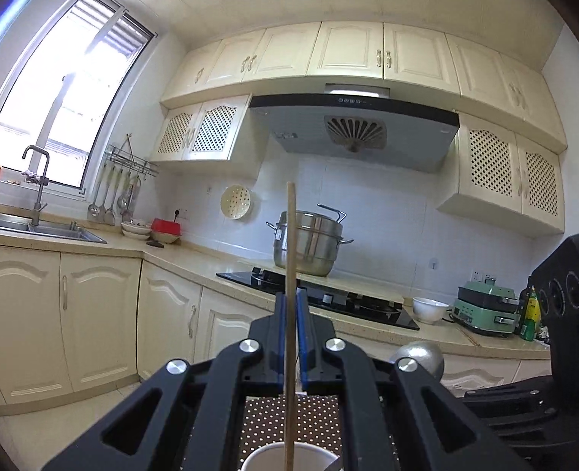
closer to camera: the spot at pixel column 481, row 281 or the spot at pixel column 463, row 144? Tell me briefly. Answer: the spot at pixel column 463, row 144
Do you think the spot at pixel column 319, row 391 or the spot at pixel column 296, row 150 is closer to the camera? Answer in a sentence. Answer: The spot at pixel column 319, row 391 is in front.
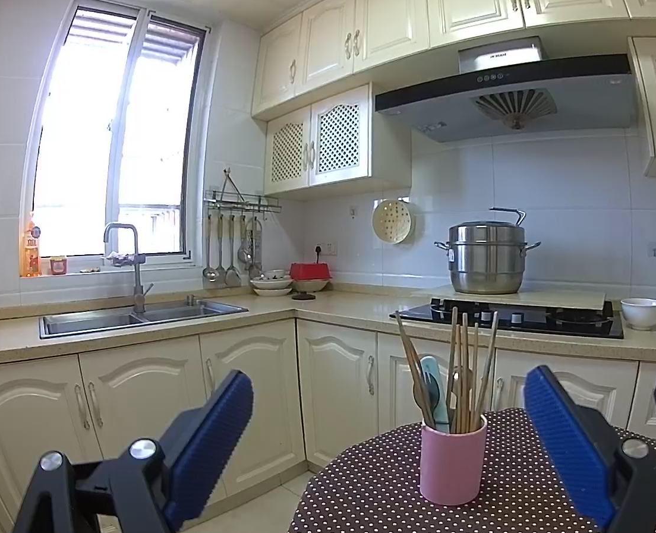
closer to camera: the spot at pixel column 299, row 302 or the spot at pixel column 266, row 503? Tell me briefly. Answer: the spot at pixel column 266, row 503
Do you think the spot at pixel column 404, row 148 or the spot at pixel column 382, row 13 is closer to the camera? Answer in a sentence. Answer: The spot at pixel column 382, row 13 is in front.
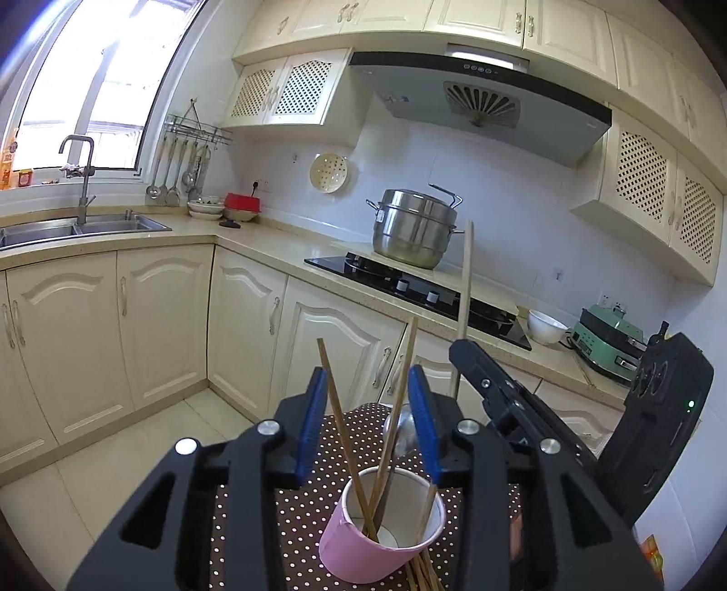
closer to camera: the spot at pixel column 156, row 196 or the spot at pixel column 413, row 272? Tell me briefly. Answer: the spot at pixel column 413, row 272
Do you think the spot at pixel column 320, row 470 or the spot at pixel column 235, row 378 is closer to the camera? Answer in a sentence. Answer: The spot at pixel column 320, row 470 is in front.
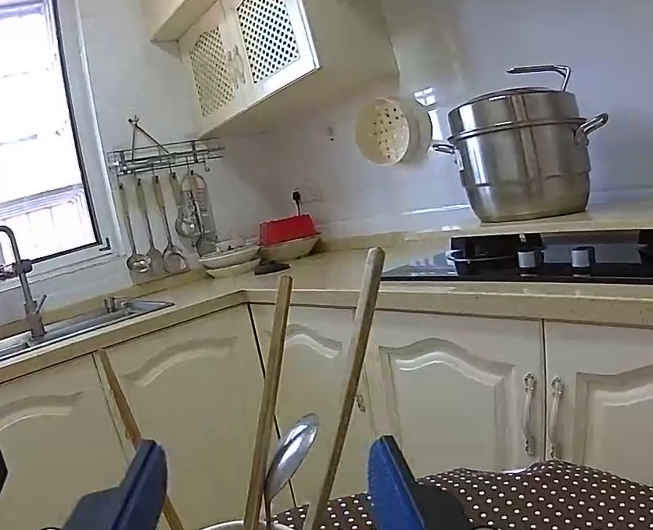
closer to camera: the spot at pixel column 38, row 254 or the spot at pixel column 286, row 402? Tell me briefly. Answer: the spot at pixel column 286, row 402
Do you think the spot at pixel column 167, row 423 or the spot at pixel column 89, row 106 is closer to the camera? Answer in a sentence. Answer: The spot at pixel column 167, row 423 is in front.
